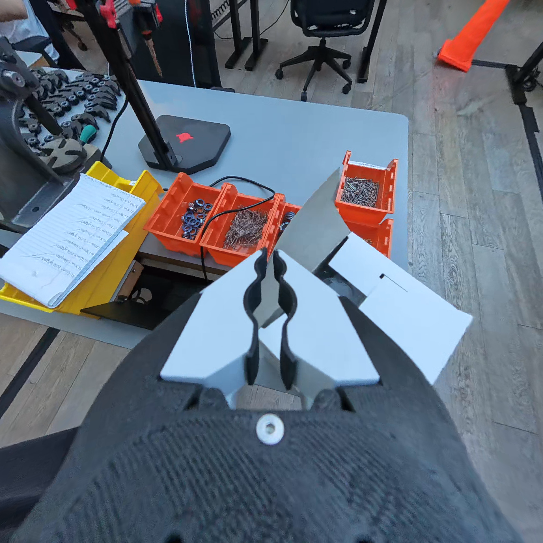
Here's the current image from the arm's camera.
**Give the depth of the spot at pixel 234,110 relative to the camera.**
Somewhere near 66.1 cm.

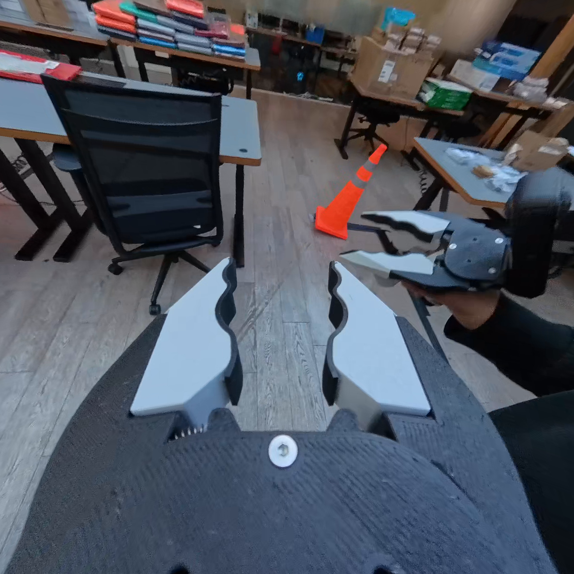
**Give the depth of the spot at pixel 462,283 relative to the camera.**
Somewhere near 23.8 cm.

